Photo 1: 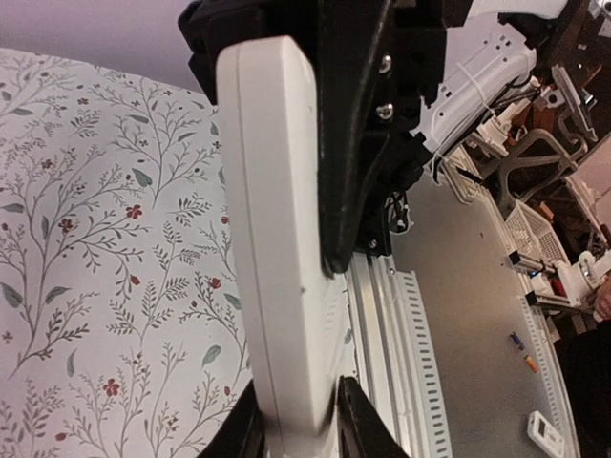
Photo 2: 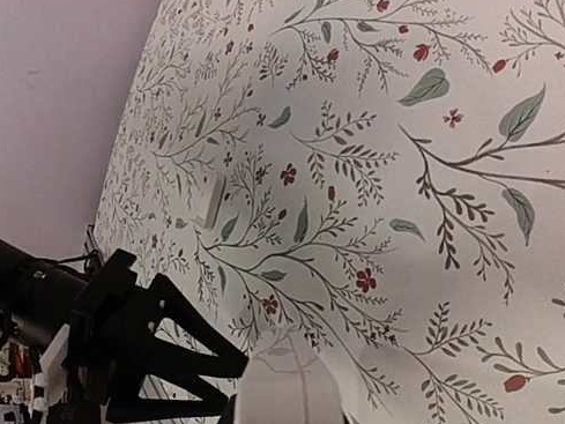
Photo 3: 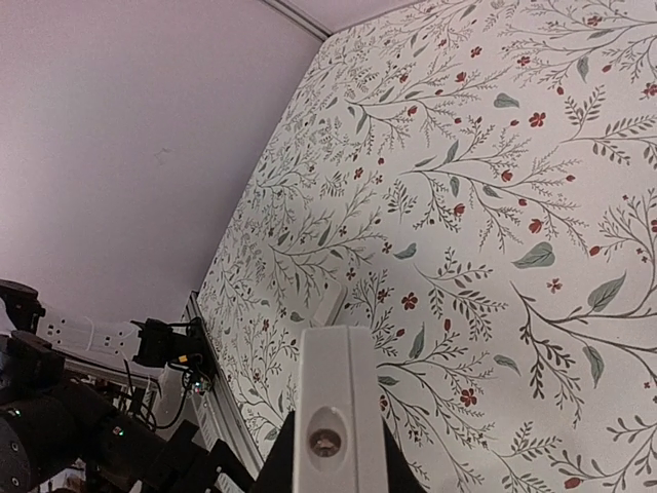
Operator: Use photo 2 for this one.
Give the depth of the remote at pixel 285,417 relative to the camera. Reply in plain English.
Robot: From the lens, the remote at pixel 285,417 is about 6.7 cm away.
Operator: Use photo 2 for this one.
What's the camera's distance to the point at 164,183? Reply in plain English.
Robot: The distance from the camera to the point at 164,183 is 47.7 cm.
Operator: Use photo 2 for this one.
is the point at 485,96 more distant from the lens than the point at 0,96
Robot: No.
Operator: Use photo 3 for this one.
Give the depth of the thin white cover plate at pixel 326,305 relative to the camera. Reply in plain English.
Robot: The estimated depth of the thin white cover plate at pixel 326,305 from the camera is 39.7 cm.
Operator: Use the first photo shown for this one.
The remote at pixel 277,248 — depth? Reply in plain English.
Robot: The camera depth at the remote at pixel 277,248 is 6.2 cm.
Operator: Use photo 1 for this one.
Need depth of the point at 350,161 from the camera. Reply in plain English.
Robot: The estimated depth of the point at 350,161 from the camera is 7.4 cm.
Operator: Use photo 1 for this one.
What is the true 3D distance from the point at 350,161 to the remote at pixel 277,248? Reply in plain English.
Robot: In the real scene, the point at 350,161 and the remote at pixel 277,248 are separated by 2.8 cm, point to point.
